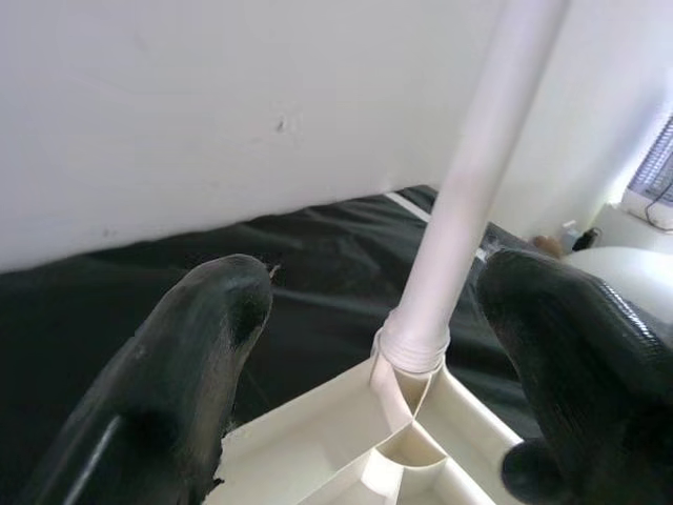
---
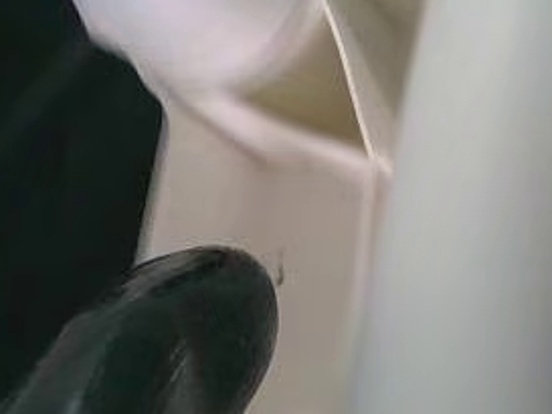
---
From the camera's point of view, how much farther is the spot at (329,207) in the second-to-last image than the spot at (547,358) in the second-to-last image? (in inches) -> 22.7
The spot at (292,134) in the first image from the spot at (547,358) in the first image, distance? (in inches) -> 20.0
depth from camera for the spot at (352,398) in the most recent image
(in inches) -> 4.0
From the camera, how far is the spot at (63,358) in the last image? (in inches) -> 2.8
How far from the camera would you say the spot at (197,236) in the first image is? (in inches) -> 19.5
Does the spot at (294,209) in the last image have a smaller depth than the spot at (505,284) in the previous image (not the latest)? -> No.
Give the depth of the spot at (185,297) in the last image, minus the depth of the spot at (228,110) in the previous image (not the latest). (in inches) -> -15.1
